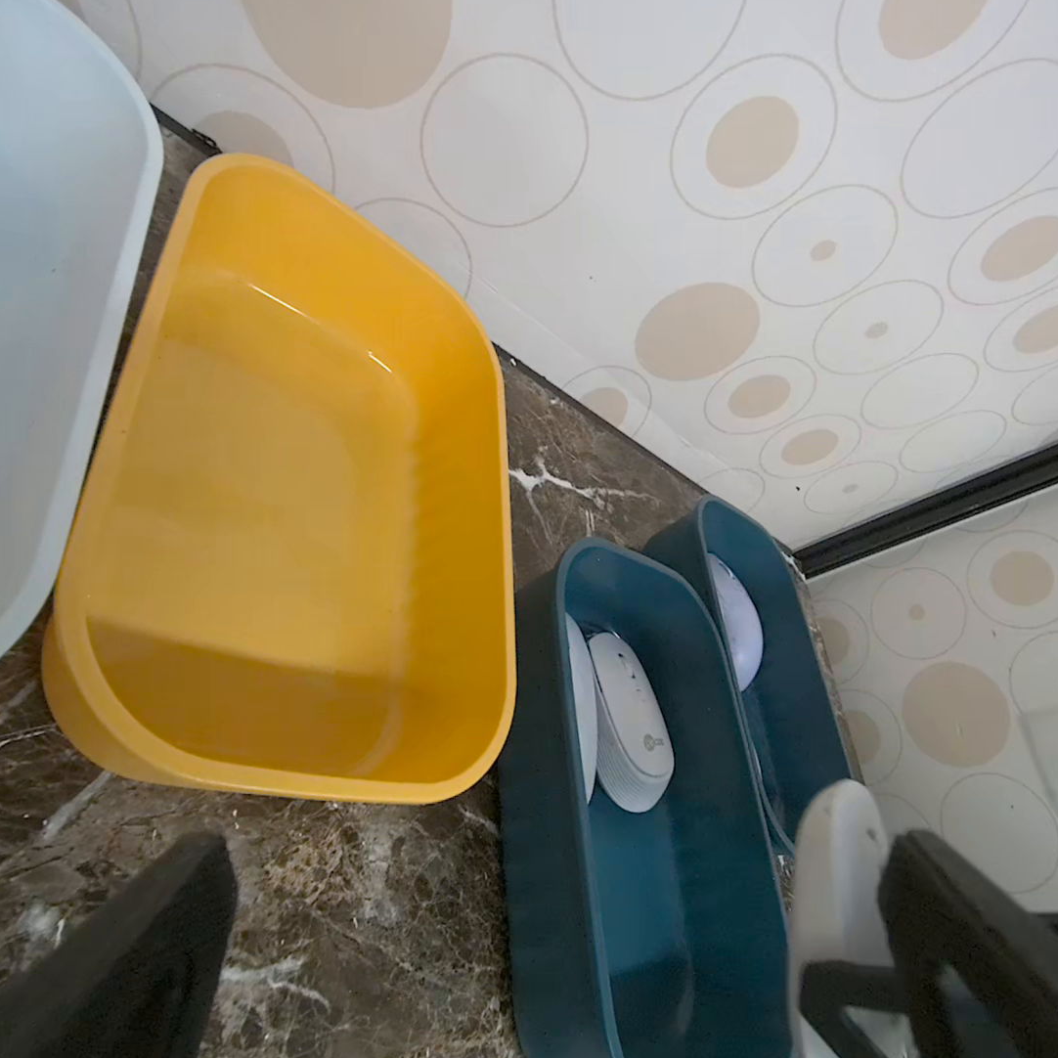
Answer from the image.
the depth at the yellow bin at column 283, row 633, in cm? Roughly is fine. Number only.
27

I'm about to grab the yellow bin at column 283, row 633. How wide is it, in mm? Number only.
163

